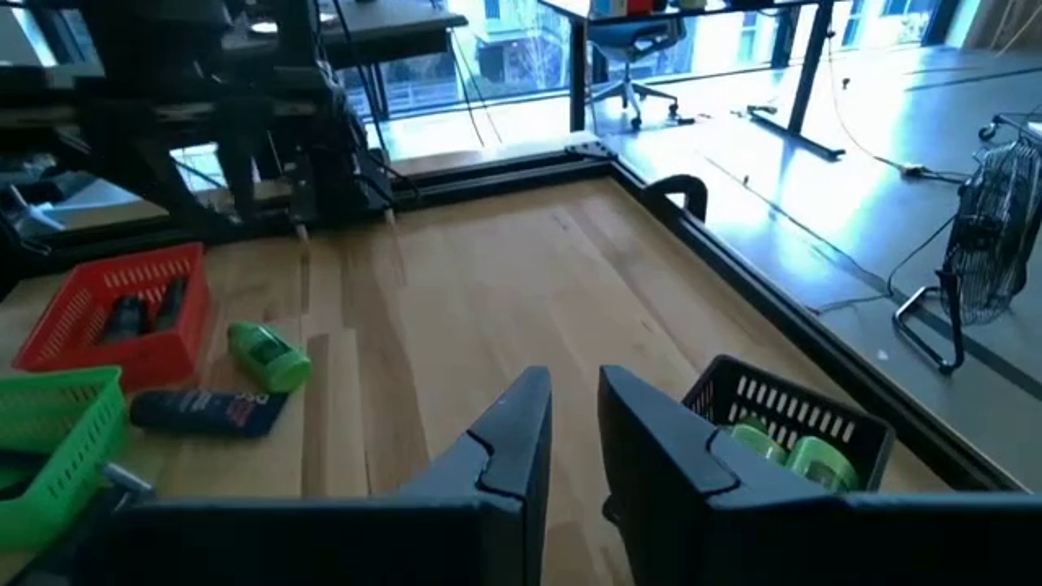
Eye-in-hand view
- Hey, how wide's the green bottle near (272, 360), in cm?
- Approx. 3.7 cm.
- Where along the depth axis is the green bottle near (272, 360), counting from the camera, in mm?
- Approx. 427 mm.
